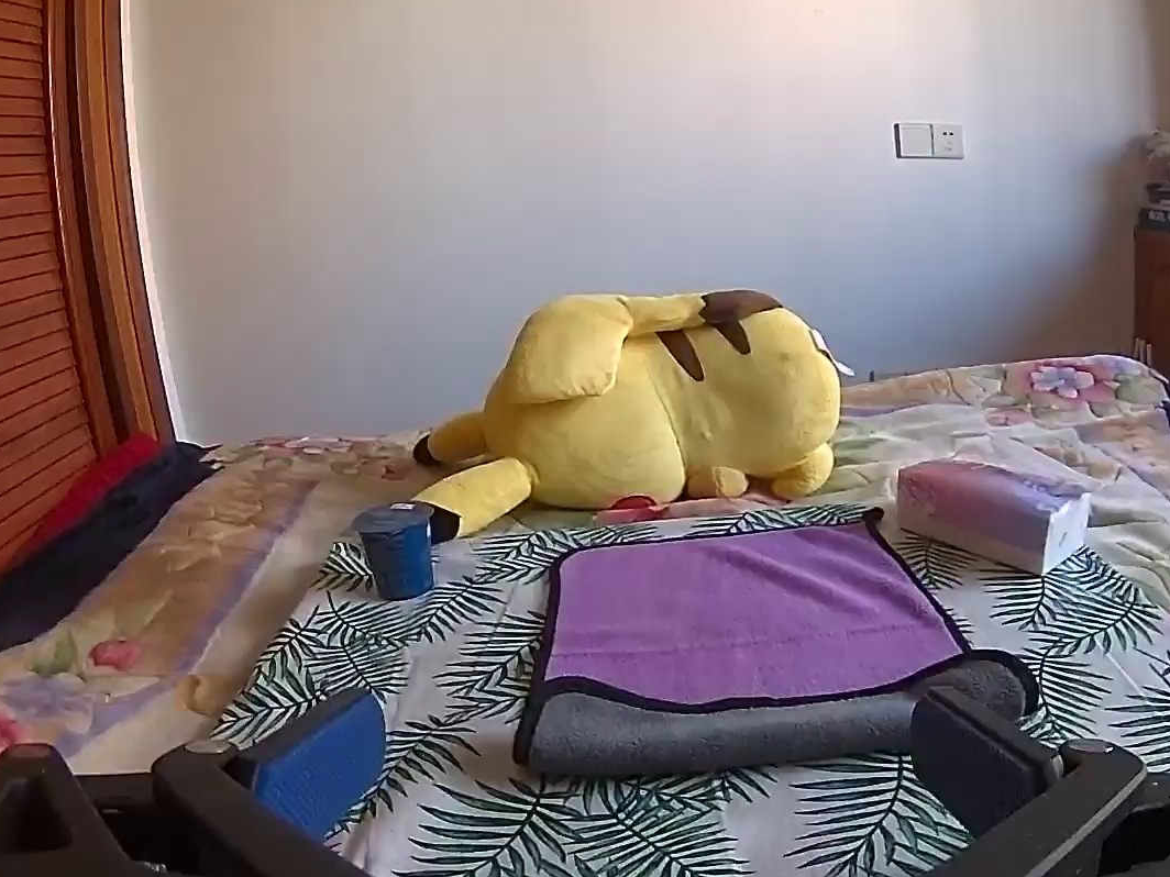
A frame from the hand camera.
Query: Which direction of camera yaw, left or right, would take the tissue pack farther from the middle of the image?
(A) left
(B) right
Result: A
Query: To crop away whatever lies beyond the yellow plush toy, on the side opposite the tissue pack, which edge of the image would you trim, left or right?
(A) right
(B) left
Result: B
